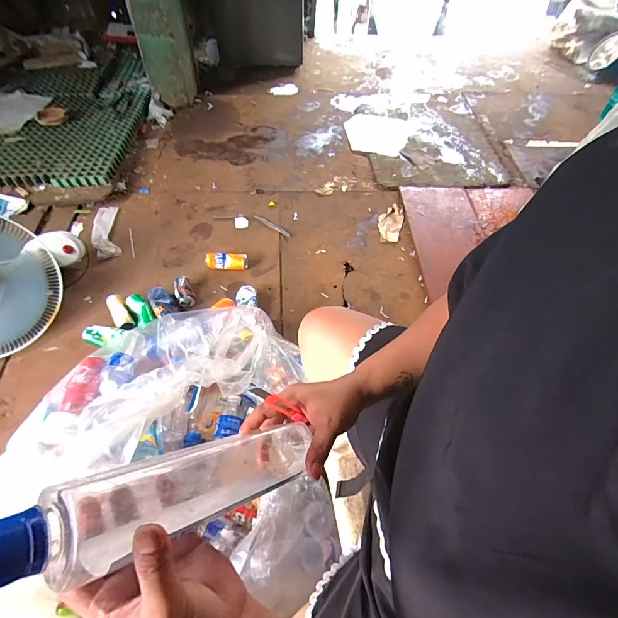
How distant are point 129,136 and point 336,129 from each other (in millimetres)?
1031

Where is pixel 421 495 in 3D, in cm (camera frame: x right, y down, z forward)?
(8.9, 14.8, 27.8)

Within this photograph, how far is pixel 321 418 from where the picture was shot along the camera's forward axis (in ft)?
1.12

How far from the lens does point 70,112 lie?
176.6 cm

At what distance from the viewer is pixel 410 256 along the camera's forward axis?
1.38 metres

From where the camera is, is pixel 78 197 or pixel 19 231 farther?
pixel 78 197

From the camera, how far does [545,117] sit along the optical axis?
190.6cm

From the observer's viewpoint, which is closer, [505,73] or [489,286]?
[489,286]

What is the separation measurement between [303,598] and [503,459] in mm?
596

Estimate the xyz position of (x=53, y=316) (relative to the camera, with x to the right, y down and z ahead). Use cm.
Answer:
(-82.2, 2.5, 113.1)

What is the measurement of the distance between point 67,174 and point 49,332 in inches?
29.35

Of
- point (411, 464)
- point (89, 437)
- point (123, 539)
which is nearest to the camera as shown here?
point (123, 539)

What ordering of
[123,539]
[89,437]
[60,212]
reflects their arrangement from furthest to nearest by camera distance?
[60,212], [89,437], [123,539]

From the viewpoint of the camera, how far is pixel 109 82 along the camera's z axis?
6.642ft

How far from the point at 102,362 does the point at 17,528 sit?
75.1cm

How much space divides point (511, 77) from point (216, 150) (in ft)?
6.28

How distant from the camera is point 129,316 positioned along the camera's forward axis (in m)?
1.12

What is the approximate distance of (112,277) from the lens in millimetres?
1257

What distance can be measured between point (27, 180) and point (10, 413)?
1.00m

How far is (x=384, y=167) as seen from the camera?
1632 mm

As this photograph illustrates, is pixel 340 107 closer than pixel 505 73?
Yes

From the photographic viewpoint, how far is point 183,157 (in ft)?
5.44

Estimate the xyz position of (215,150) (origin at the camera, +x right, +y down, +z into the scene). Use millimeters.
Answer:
(-456, -776, 1718)
